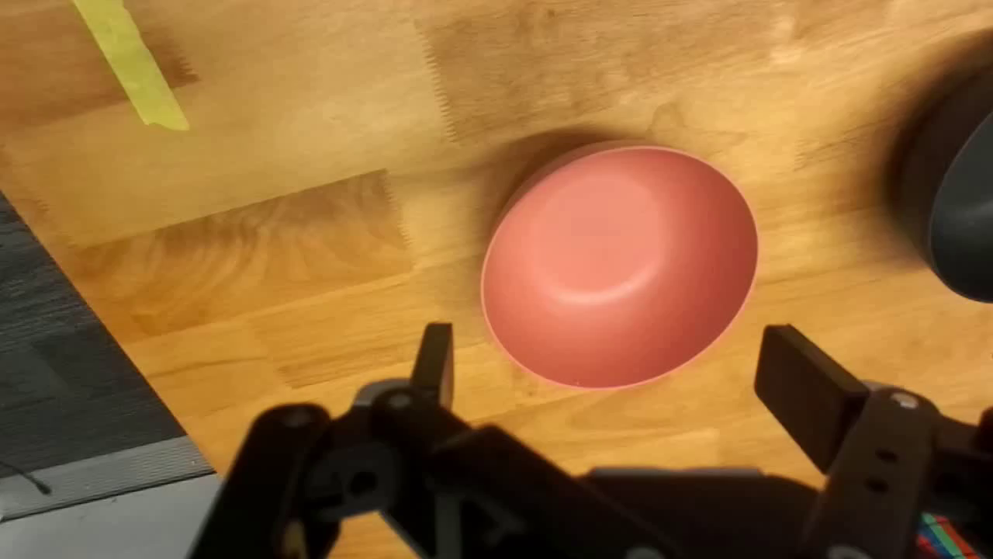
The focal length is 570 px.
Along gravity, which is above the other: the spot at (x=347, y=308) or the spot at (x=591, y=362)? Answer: spot at (x=591, y=362)
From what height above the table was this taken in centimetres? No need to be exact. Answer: 36
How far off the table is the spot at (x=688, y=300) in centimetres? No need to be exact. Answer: 3
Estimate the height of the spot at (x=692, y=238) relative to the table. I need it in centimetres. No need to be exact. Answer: 2
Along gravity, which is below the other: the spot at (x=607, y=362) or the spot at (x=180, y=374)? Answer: spot at (x=180, y=374)
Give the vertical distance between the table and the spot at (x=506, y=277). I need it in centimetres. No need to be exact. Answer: 3
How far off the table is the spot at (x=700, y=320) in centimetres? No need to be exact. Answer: 5
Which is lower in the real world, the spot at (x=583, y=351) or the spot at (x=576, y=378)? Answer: spot at (x=583, y=351)
